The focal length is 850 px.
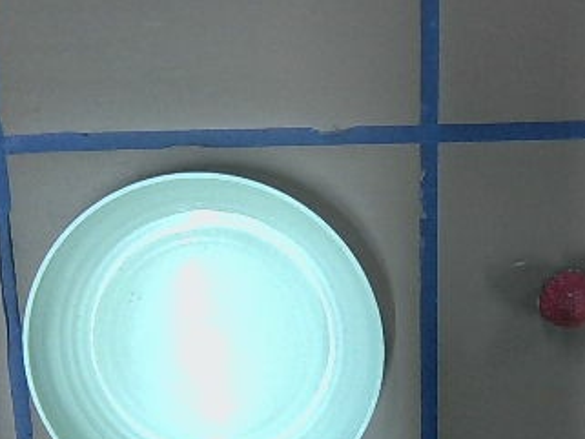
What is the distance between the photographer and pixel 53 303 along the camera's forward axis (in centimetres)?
47.6

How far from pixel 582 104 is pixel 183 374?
266 millimetres

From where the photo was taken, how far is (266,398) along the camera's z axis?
19.02 inches

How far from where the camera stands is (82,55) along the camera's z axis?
1.550 ft

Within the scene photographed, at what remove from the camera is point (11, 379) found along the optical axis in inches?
19.77

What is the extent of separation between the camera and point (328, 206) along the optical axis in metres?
0.473

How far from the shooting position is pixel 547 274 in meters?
0.469

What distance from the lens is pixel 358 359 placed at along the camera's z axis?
46.7 centimetres

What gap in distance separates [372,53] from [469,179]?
3.36 inches

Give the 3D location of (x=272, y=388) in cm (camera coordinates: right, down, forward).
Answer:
(-1.1, 9.7, 48.2)

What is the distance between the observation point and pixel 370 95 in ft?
1.518

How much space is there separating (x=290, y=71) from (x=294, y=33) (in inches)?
0.78

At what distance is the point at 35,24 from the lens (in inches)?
18.59

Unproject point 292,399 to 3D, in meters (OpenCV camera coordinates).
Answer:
(0.000, 0.103, 0.481)

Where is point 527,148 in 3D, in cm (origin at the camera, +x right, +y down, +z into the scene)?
(12.8, -3.9, 46.0)

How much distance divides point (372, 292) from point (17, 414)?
22.1 centimetres

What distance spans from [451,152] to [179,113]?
149mm

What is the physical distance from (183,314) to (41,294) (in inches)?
3.00
